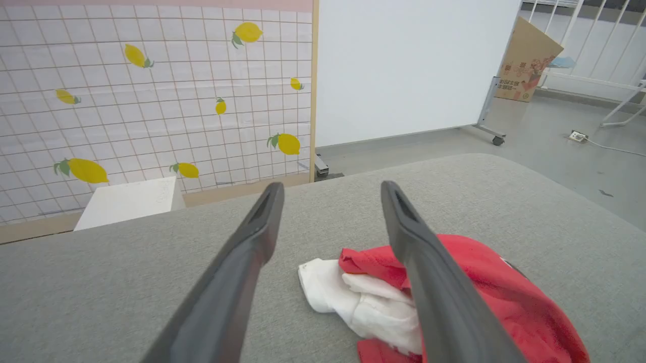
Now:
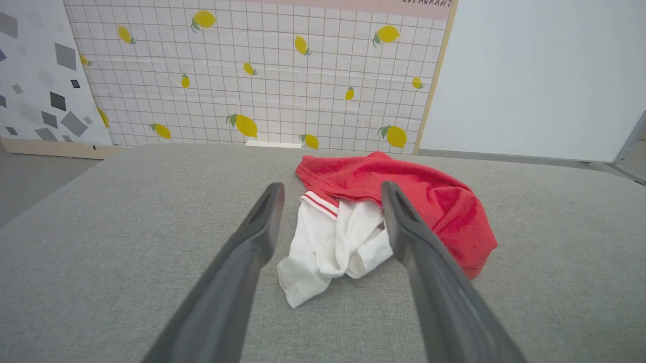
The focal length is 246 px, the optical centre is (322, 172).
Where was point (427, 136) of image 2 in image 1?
[318, 135]
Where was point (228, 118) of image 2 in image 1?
[56, 166]
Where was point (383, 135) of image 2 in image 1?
[274, 145]
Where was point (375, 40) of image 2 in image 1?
[235, 41]
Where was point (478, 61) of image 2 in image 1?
[352, 52]
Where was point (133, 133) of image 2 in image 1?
out of view
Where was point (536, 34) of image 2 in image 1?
[398, 20]
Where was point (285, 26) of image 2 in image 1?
[105, 34]
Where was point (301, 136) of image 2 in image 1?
[171, 167]
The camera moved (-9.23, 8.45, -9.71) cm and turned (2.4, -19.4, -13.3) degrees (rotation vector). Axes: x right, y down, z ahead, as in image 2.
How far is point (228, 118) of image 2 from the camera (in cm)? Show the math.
Match in image 1: (56, 166)
Lens distortion: too large to triangulate
Depth: about 92.7 cm
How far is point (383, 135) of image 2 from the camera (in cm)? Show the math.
Match in image 1: (274, 145)
Lens distortion: small
Without the rotation = (274, 145) rotated by (-2.4, 19.4, 13.3) degrees = (364, 155)
Shift in y = 155 - 135 = 20 px
Pixels from centre = 155 - 172 = -17 px
Depth = (focal length * move down - pixels from centre * move ahead) / shift = (246 * 8.45 - (-17) * (-9.71)) / 20 = (2078.7 - 165.07) / 20 = 1913.63 / 20 = 95.7 cm
